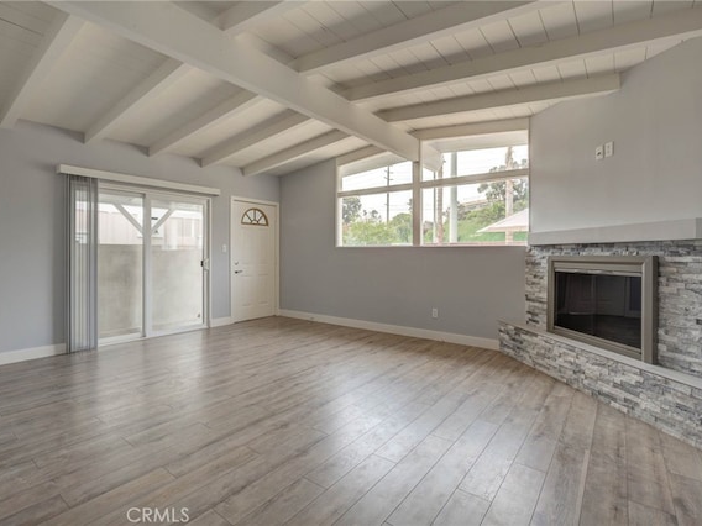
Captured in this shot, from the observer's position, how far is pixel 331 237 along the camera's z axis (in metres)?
6.30

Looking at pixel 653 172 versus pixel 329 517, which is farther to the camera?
pixel 653 172

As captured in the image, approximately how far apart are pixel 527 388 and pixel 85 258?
5.00 m

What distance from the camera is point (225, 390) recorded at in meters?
3.22

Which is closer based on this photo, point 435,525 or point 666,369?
point 435,525

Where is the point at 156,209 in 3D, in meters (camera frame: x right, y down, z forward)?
(-2.77, -0.76, 5.27)

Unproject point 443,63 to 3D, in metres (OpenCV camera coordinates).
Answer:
(0.81, -1.76, 3.29)

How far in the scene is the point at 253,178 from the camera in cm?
658

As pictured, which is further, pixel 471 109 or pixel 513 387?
pixel 471 109

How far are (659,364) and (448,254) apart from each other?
258 centimetres

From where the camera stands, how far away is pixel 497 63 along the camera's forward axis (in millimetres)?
3084

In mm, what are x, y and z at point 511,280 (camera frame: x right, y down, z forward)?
(1934, 216, 4528)

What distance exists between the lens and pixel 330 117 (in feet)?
12.1

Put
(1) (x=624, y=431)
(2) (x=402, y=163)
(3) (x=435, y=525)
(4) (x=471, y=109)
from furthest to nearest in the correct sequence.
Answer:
(2) (x=402, y=163), (4) (x=471, y=109), (1) (x=624, y=431), (3) (x=435, y=525)

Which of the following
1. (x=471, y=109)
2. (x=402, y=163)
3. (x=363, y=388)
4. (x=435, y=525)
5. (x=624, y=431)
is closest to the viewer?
(x=435, y=525)

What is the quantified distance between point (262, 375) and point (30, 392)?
6.36ft

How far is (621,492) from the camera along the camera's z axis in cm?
191

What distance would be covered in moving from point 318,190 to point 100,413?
181 inches

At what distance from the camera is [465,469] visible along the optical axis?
6.85 feet

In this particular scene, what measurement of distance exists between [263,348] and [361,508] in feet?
10.1

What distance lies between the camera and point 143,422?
262 cm

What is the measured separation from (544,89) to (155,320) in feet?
18.2

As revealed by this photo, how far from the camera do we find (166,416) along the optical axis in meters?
2.72
